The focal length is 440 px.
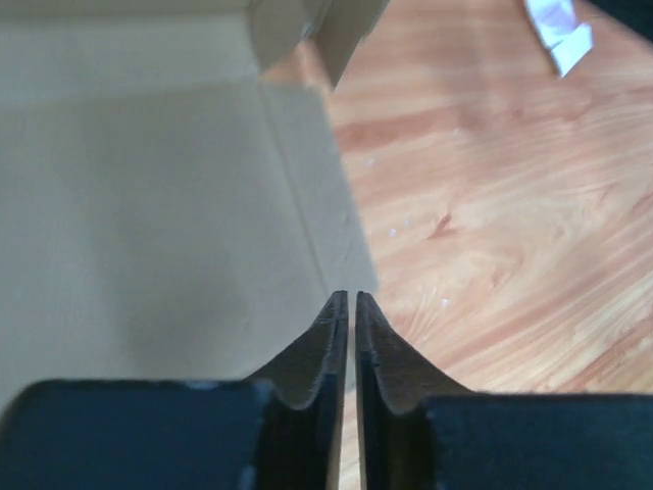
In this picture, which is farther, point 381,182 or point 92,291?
point 381,182

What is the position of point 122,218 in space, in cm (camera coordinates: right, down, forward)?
(-8.4, -1.1, 18.7)

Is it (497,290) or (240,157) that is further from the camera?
(497,290)

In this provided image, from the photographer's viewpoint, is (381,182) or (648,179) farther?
(648,179)

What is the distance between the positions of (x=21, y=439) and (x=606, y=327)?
1.249 ft

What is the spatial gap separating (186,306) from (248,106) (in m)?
0.098

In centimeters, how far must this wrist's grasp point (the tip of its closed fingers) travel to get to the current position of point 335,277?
7.8

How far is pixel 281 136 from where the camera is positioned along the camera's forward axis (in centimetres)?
22.0

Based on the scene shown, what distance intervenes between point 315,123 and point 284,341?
0.111 meters

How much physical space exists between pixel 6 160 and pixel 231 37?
4.27 inches

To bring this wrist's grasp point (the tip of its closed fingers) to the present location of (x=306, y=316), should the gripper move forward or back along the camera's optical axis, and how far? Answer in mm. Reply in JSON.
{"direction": "forward", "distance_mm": 69}

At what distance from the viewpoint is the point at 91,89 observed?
0.186 meters

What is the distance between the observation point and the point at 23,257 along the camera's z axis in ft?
0.561

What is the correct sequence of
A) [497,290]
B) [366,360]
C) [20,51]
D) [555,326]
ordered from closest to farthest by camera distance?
1. [366,360]
2. [20,51]
3. [497,290]
4. [555,326]

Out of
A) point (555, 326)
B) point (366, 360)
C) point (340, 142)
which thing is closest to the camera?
point (366, 360)

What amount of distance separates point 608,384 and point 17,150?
1.283ft

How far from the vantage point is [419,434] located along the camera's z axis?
1.38 inches

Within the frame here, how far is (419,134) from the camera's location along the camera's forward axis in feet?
0.849

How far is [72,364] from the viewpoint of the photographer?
0.573ft

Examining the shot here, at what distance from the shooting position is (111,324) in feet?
0.596

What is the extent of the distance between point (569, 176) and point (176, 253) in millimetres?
282

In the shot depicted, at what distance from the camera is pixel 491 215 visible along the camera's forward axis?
0.916ft

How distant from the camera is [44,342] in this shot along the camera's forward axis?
17.1 centimetres

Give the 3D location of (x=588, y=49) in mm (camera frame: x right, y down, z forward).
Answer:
(205, -153, 331)

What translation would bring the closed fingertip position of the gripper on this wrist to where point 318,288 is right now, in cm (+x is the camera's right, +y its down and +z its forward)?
(-1.2, 0.3, 7.3)

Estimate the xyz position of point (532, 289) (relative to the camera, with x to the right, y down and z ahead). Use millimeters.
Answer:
(140, 30, 291)

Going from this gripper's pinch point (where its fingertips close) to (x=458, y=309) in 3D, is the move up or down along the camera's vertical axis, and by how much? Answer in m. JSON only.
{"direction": "down", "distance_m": 0.020}
